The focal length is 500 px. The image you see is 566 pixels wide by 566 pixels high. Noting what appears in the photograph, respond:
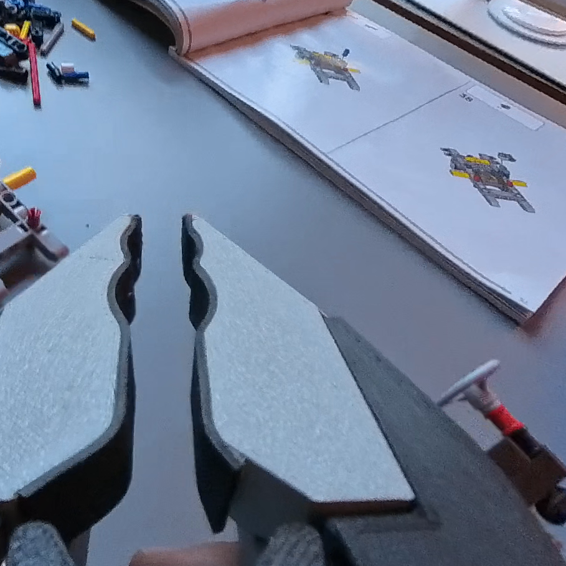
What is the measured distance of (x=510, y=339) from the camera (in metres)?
0.270

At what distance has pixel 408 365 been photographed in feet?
0.786

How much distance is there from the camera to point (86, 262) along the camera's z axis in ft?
0.339

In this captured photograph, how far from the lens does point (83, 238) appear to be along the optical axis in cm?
21.9

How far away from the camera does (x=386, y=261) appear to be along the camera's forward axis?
276mm
